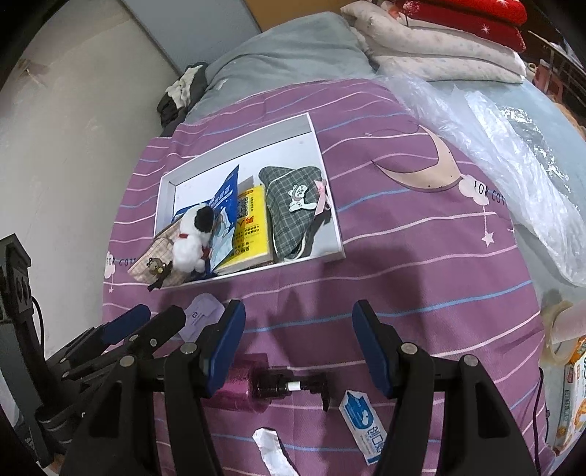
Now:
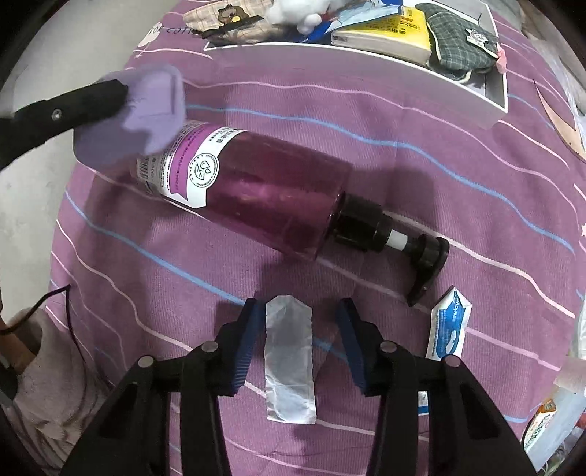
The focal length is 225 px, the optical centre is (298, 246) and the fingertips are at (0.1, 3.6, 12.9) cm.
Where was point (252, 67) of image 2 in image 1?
[183, 290]
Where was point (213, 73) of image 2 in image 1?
[165, 297]
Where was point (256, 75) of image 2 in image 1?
[191, 298]
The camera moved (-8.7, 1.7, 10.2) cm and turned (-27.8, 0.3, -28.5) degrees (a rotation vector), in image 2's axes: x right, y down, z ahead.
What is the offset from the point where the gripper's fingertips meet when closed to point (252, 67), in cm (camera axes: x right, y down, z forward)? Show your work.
In image 1: (183, 290)
Lens distortion: too large to triangulate
Depth by eye: about 14.5 cm
Right of the camera: about -3.9 cm
Down from the camera: about -15.4 cm
From the fingertips = (right, down, depth) - fingertips = (-3.9, -15.4, 14.5) - (0.1, 3.6, 12.9) = (-4.0, -19.0, 1.6) cm
Between the fingers? no
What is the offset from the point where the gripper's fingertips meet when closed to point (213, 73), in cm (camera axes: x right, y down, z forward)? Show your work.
In image 1: (165, 297)
Lens distortion: too large to triangulate
Depth by eye: about 15.3 cm
Right of the camera: about -8.0 cm
Down from the camera: about -16.2 cm
From the fingertips = (right, down, depth) - fingertips = (-8.0, -16.2, 15.3) - (0.1, 3.6, 12.9) = (-8.1, -19.8, 2.4) cm
Between the fingers? no
